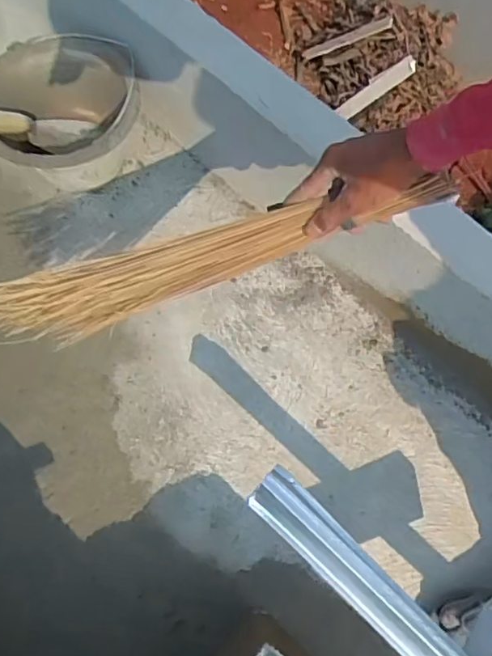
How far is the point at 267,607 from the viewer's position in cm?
81.7

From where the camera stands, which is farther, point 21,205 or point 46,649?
point 21,205

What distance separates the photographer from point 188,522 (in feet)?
2.811

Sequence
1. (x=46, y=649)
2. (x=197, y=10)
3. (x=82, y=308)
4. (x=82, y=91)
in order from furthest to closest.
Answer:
(x=82, y=91) > (x=197, y=10) > (x=46, y=649) > (x=82, y=308)

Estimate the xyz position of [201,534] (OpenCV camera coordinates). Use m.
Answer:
(-0.068, 0.312, 0.851)

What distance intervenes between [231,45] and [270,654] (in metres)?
0.820

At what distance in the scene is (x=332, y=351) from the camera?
95.0 centimetres

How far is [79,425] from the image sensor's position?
90.2 cm

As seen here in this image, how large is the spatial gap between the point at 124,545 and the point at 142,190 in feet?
2.018

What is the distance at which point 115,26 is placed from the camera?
0.963m

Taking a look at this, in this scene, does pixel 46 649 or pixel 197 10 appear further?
pixel 197 10

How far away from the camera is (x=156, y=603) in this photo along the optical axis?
811 millimetres

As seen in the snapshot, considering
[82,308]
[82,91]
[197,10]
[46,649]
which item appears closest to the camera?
[82,308]

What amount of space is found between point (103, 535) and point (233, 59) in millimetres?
742

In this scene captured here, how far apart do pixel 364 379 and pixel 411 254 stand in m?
0.244

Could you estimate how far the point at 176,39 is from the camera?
2.861 feet

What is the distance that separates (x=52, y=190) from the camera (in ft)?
3.406

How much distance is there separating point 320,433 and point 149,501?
0.286 meters

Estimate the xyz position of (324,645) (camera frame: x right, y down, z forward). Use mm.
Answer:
(114, 460, 810)

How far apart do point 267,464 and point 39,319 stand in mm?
410

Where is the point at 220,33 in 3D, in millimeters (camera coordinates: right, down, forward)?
(-39, -454, 864)

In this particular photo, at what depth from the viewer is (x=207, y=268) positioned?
0.639m

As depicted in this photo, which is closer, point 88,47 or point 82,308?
point 82,308
